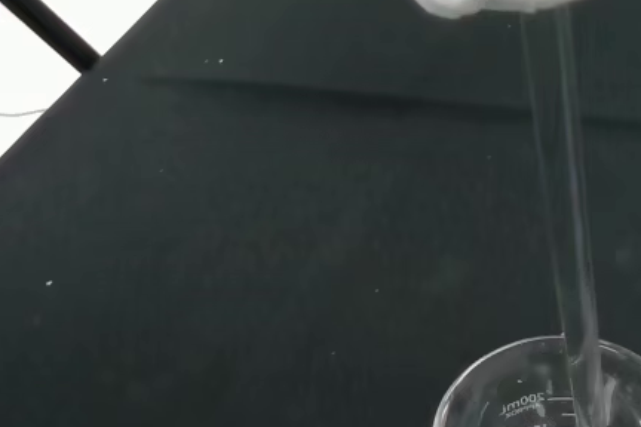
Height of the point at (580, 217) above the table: 0 mm
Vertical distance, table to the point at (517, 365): 93 mm
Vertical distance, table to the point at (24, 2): 41 mm
